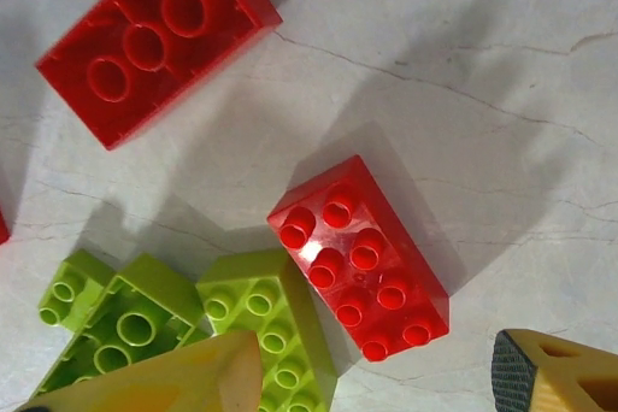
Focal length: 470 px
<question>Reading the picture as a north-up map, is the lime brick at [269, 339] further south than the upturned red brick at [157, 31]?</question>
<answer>Yes</answer>
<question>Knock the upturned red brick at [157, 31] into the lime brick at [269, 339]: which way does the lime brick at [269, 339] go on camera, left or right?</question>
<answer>Right</answer>
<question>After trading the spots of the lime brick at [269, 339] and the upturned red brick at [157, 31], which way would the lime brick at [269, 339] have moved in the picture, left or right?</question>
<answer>Left</answer>
